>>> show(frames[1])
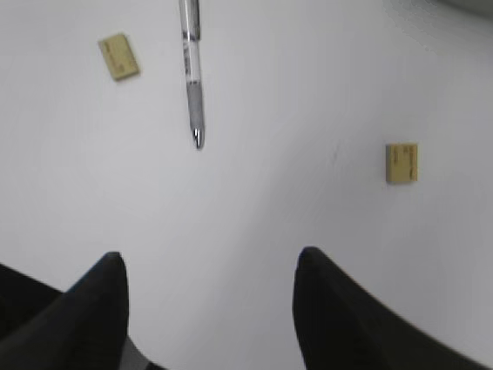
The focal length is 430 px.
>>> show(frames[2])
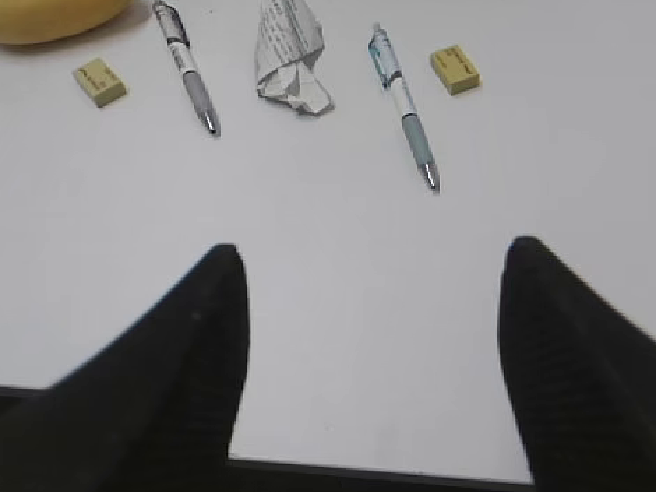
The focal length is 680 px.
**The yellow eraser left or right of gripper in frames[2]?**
right

